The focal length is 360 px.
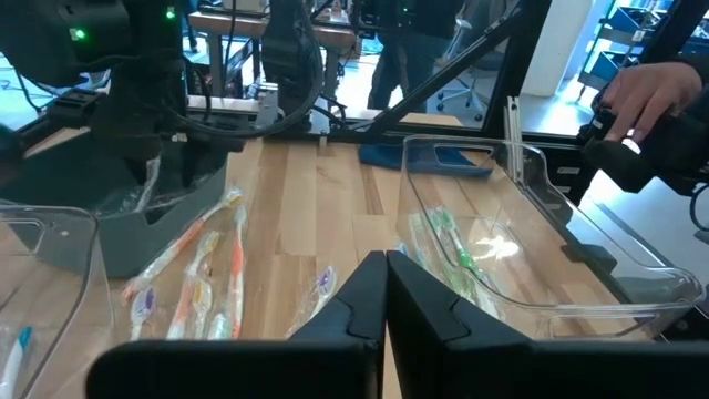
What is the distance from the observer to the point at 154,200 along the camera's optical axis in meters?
0.408

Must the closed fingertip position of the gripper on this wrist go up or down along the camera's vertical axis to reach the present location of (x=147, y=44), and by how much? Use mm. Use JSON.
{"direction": "up", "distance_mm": 152}

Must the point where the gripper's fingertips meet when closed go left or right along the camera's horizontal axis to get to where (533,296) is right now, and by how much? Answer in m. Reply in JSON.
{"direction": "right", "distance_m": 0.171}

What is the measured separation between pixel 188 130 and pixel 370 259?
0.320 m

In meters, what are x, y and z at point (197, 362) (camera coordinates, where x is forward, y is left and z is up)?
(0.034, 0.015, -0.015)

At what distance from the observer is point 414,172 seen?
562 mm

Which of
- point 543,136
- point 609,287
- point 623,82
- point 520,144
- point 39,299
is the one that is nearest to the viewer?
point 39,299

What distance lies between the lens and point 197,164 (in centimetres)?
39.2

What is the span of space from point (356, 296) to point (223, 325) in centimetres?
25.6

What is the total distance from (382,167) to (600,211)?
224.5 cm

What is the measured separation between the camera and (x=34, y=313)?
0.934 ft

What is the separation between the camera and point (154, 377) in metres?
0.034

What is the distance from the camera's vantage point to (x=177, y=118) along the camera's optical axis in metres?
0.338

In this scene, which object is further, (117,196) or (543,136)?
(543,136)

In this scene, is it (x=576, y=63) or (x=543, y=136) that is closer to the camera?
(x=543, y=136)

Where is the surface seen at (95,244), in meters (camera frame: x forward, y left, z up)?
(0.261, 0.192, -0.030)

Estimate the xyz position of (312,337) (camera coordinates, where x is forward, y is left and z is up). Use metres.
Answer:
(0.056, 0.007, -0.021)

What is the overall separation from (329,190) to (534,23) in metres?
0.407

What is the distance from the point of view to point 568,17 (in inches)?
141.13

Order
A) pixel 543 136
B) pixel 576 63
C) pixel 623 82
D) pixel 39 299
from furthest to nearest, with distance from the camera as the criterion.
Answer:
pixel 576 63, pixel 543 136, pixel 623 82, pixel 39 299

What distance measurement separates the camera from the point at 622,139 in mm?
339

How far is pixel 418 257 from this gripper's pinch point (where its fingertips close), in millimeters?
279

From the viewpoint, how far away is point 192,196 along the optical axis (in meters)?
0.369

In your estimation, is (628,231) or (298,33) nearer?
(298,33)

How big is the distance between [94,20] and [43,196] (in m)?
0.201

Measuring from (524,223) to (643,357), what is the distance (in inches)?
19.23

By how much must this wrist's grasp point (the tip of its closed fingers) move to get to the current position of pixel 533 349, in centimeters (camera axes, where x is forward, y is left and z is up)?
(-7.4, -0.7, 0.5)
